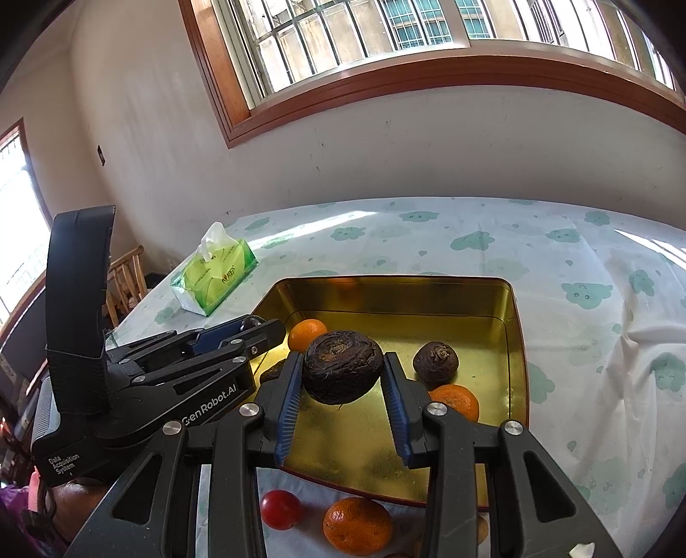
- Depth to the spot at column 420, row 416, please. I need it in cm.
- 7.4cm.
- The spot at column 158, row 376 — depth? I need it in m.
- 0.098m.
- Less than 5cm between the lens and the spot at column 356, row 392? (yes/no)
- No.
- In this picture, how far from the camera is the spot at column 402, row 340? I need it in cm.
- 23.7cm.
